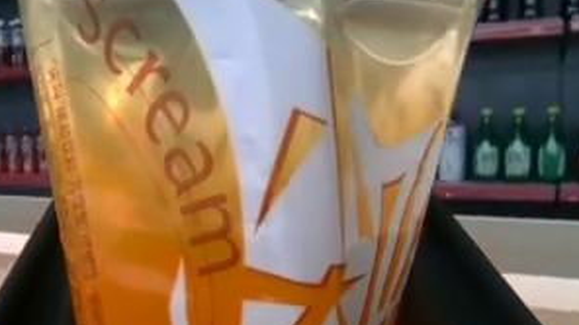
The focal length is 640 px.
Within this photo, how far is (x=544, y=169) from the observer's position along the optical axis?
5.840ft

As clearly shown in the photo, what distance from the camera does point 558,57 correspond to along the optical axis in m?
1.894

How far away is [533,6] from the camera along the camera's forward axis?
173.4 cm

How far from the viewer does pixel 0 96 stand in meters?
2.584

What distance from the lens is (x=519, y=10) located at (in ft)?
5.779

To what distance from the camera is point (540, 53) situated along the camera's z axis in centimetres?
191.0

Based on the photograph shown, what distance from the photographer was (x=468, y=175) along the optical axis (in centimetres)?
189.0
